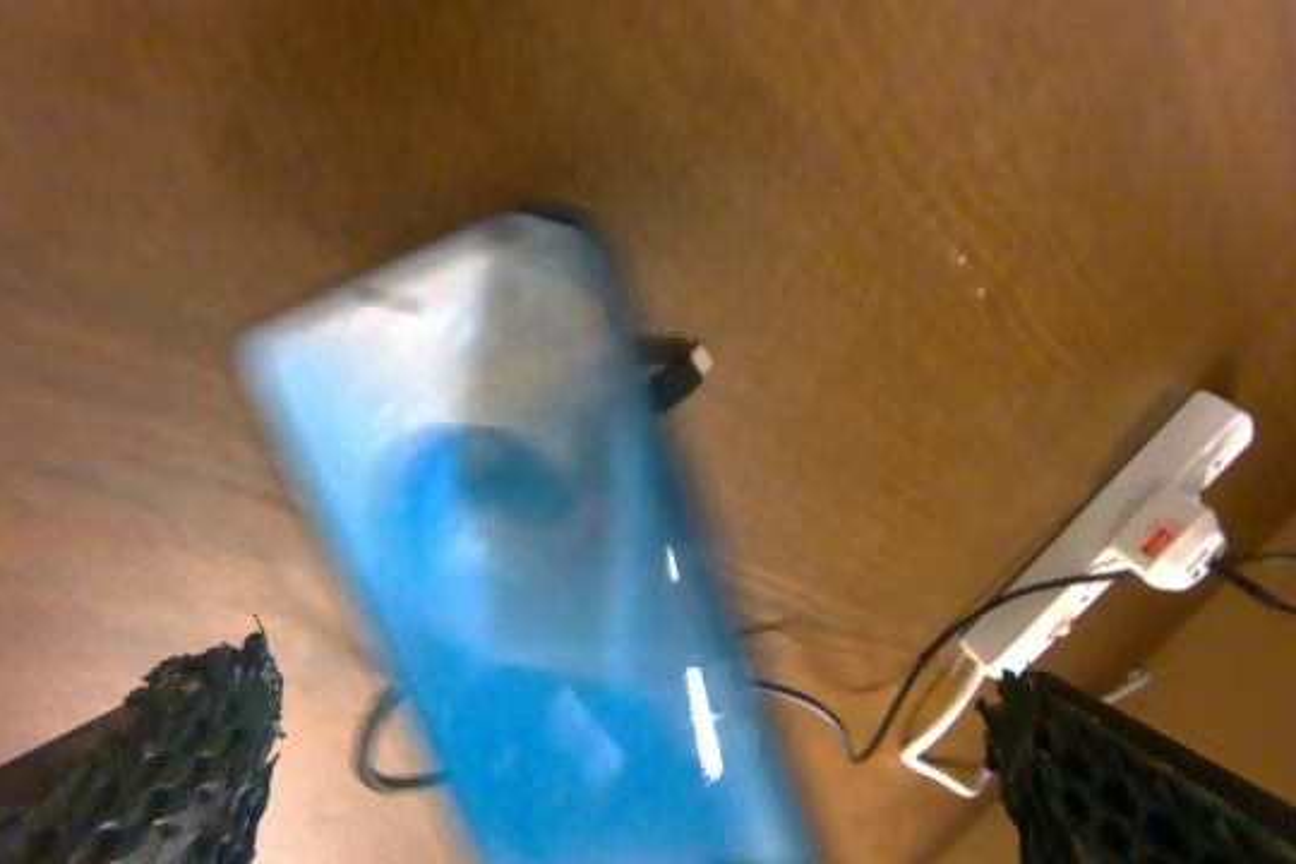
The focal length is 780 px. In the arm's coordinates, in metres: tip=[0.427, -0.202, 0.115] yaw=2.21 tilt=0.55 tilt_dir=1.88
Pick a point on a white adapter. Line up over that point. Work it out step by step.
White adapter: at (1146, 531)
Spot straight below the gripper: (387, 310)
Error right in the image ≈ 0.360 m
Error up in the image ≈ -0.201 m
Image right, in the arm's axes = (cos(yaw), sin(yaw)) = (cos(2.21), sin(2.21)) = (-0.597, 0.803)
Image up, in the arm's axes = (-sin(yaw), cos(yaw)) = (-0.803, -0.597)
Move = error right * image right + error up * image up = 0.360 * (-0.597, 0.803) + (-0.201) * (-0.803, -0.597) = (-0.054, 0.409) m
Goal = tip + move = (0.427, -0.202) + (-0.054, 0.409) = (0.373, 0.207) m
Length of the move = sqrt((-0.054)^2 + 0.409^2) = 0.413 m
Lined up before the move (within 0.02 m)? 0.413 >= 0.02, so no
